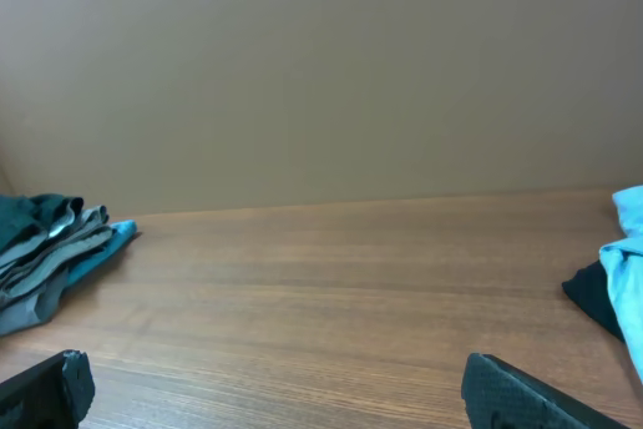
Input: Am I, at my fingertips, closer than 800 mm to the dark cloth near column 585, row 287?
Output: Yes.
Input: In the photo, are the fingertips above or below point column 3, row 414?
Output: Above.
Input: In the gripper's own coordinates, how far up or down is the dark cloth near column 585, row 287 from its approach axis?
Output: Down by 122 mm.
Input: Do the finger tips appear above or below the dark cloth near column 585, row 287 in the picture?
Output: Below.
